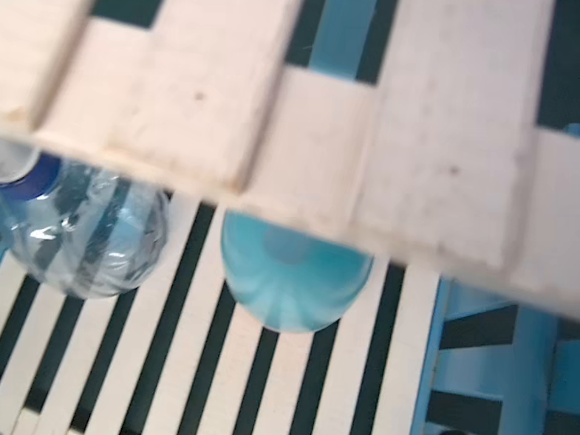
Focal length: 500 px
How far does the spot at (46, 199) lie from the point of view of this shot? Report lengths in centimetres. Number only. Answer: 20.2
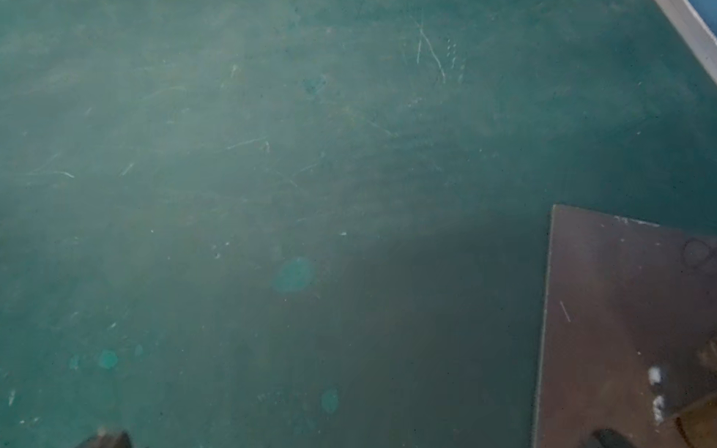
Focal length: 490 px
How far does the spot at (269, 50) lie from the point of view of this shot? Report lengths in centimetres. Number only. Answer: 30.5
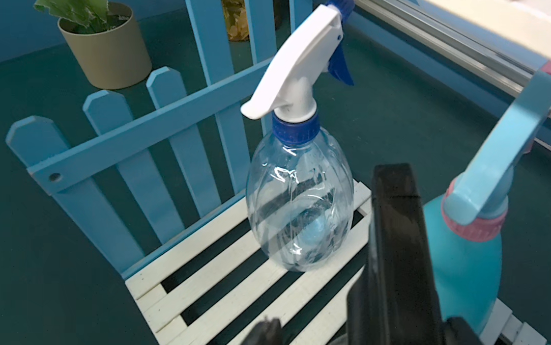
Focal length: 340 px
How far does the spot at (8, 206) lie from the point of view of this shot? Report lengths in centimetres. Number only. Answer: 40.5
